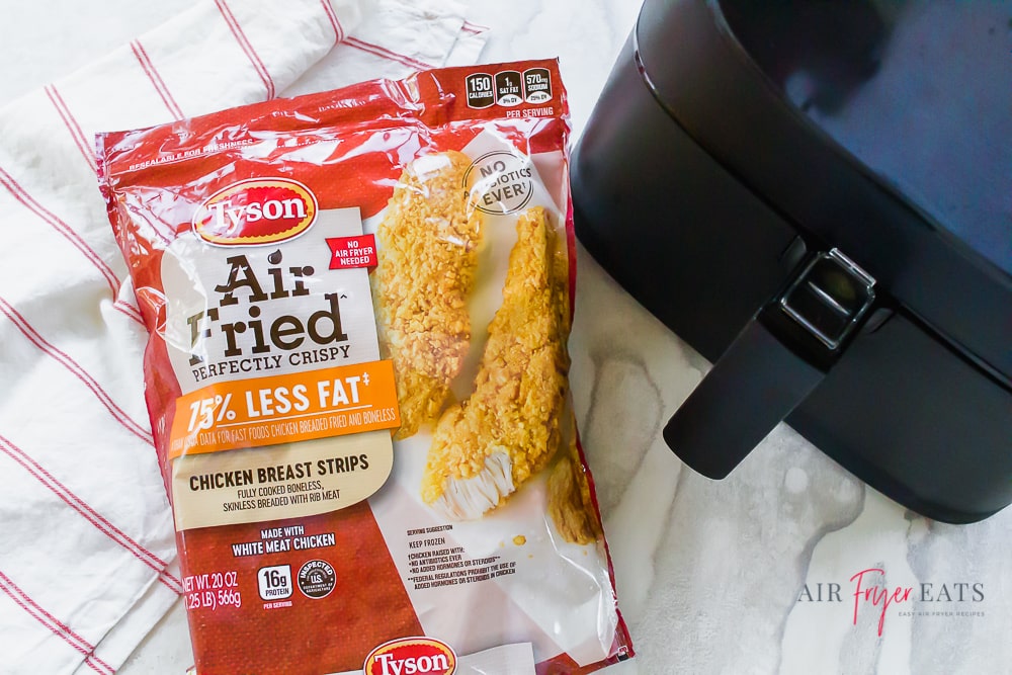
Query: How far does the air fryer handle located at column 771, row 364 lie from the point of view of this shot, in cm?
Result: Roughly 54.0 cm.
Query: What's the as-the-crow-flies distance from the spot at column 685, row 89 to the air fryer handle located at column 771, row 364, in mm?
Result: Roughly 135 mm.
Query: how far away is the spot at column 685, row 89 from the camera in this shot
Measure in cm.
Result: Roughly 55.3 cm.
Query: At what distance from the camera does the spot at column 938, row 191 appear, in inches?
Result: Roughly 20.2 in.
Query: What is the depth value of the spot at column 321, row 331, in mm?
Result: Roughly 625 mm.
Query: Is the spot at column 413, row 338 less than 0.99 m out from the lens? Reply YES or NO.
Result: YES.
